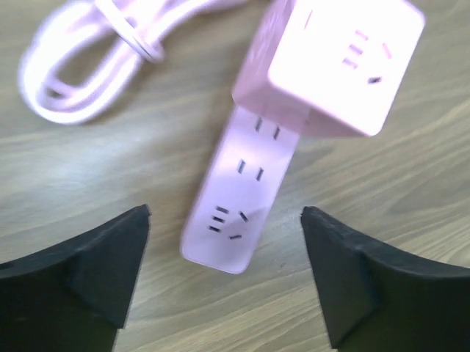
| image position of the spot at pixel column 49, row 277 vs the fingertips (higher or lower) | Lower. |
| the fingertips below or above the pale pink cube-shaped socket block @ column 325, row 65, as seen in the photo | Below. |
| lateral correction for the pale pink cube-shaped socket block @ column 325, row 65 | Right. |
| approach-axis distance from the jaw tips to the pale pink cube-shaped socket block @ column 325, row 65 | 0.027 meters. |
